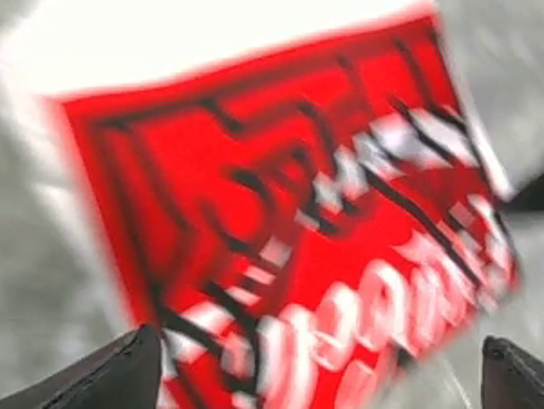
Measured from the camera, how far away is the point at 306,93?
0.363 metres

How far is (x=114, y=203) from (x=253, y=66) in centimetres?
10.4

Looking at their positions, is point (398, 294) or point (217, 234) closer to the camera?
point (217, 234)

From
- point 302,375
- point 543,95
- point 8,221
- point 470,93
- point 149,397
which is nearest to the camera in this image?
point 149,397

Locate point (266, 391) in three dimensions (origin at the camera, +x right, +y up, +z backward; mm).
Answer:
(-2, -87, -323)

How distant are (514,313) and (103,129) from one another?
0.292 metres

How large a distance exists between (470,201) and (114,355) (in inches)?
13.01

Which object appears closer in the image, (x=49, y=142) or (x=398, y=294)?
(x=49, y=142)

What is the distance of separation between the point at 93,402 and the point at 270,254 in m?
0.219

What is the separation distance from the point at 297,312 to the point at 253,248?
0.123 ft

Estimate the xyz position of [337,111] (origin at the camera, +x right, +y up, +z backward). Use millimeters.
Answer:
(34, 48, -371)

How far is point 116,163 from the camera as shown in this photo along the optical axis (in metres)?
0.304

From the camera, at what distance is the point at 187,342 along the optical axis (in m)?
0.308

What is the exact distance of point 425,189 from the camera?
39.8cm

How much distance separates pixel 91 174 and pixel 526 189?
17.9 cm

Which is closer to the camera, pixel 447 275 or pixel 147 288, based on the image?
pixel 147 288

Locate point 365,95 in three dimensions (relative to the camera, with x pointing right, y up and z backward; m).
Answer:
(0.052, 0.059, -0.388)

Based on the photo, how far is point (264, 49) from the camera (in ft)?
1.203

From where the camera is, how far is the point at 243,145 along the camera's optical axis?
13.17 inches

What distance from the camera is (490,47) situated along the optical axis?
0.477m

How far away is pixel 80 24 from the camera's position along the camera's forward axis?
326 mm

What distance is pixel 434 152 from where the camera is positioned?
411 mm

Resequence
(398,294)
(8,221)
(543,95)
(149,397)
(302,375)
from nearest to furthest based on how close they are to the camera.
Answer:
(149,397)
(8,221)
(302,375)
(398,294)
(543,95)
